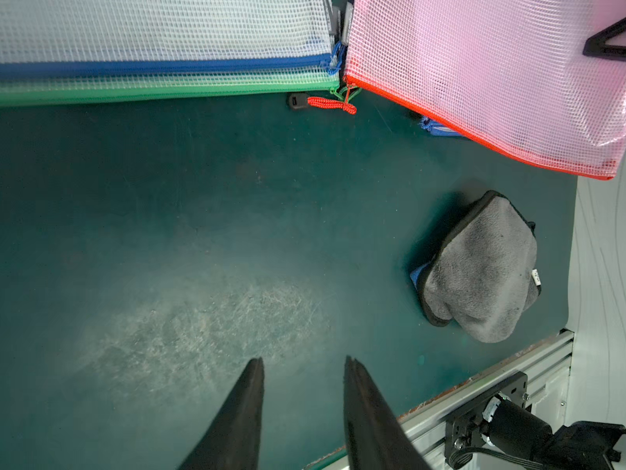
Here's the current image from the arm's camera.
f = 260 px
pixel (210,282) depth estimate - 19.0 centimeters
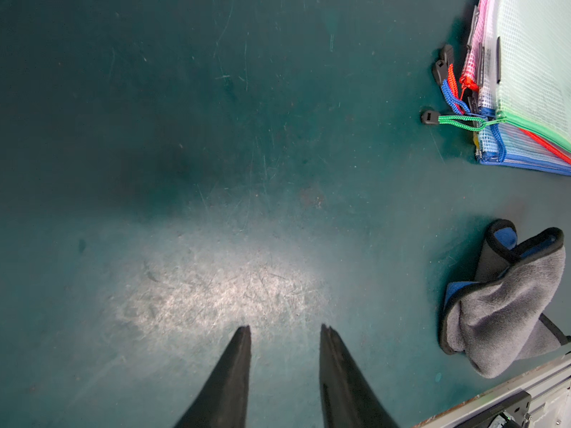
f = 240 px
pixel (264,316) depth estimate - 18.5 centimeters
